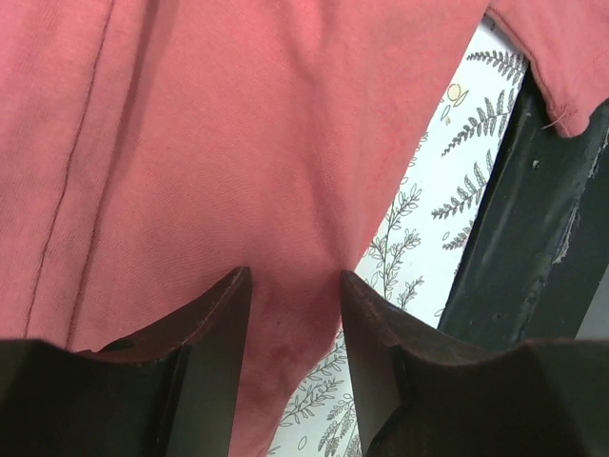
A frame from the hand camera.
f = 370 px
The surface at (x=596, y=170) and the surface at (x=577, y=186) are 1.6 centimeters apart.
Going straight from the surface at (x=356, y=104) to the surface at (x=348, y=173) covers 2.5 centimeters.
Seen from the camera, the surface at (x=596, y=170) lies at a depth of 21.5 centimeters.
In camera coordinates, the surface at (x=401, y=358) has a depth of 6.5 centimeters.
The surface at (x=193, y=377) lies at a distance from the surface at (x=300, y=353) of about 9.6 centimeters.
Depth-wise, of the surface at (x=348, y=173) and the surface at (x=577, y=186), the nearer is the surface at (x=348, y=173).
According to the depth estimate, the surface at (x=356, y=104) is 13.7 centimeters from the camera.
